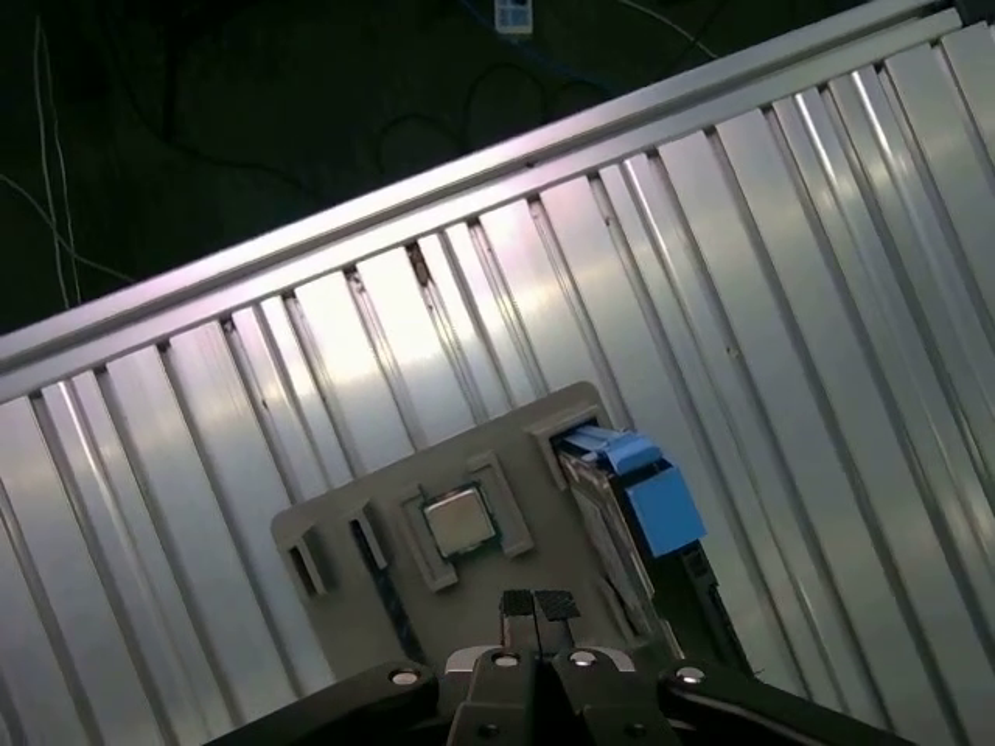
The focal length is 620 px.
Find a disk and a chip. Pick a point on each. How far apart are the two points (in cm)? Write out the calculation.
Disk: at (653, 498), depth ≈ 21.3 cm
Chip: at (459, 521), depth ≈ 34.7 cm
Offset across the image ≈ 8.4 cm
Depth offset = 34.7 - 21.3 = 13.4 cm
Distance = √(offset across the image² + depth offset²) = √(8.4² + 13.4²) = 15.8 cm
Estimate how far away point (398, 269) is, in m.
0.373
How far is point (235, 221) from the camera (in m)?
1.200
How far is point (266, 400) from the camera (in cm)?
36.9
